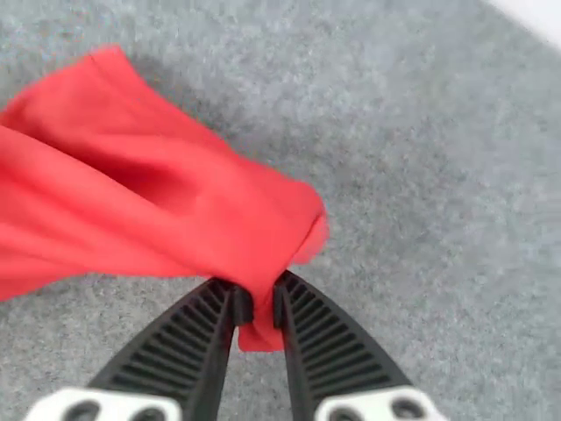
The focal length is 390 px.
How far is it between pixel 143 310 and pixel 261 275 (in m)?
0.176

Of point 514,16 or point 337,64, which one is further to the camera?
point 514,16

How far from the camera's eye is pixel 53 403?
69mm

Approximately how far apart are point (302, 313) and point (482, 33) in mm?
344

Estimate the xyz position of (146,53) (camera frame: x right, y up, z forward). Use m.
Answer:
(-0.100, 0.110, 0.279)

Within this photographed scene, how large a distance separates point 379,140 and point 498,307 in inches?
7.22

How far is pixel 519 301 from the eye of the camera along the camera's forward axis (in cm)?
35.7

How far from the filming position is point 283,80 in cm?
30.3

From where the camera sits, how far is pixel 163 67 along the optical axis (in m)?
0.282

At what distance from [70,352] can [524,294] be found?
1.219 feet

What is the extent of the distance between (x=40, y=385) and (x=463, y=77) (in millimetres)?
399

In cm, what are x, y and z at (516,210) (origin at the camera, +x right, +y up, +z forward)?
(20.4, 0.0, 35.7)

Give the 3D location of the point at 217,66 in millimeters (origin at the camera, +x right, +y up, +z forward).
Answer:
(-52, 106, 291)

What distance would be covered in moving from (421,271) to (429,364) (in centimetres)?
7.8

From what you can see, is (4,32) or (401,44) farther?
(401,44)

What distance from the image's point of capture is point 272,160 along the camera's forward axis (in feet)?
0.989

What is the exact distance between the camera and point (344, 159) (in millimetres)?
315

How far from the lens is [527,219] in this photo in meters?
0.360

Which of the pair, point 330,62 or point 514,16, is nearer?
point 330,62

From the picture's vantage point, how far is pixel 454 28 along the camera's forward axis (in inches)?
13.42

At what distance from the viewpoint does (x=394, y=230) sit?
1.074ft
